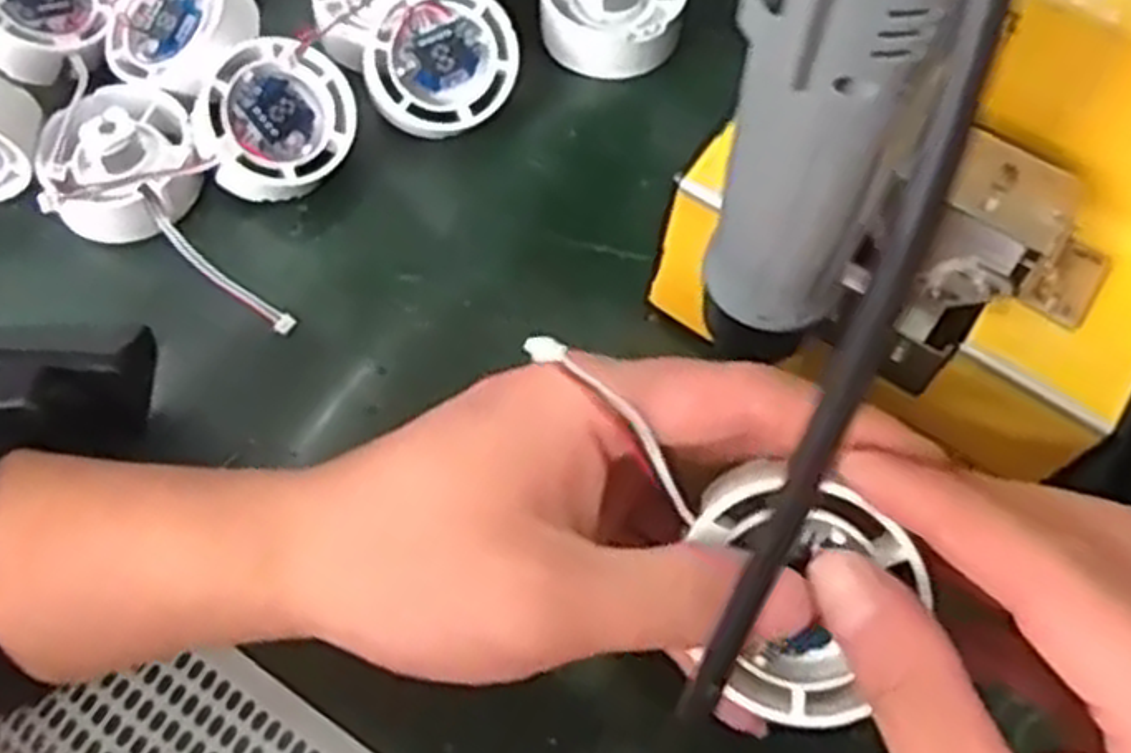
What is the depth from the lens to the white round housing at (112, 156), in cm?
39.5
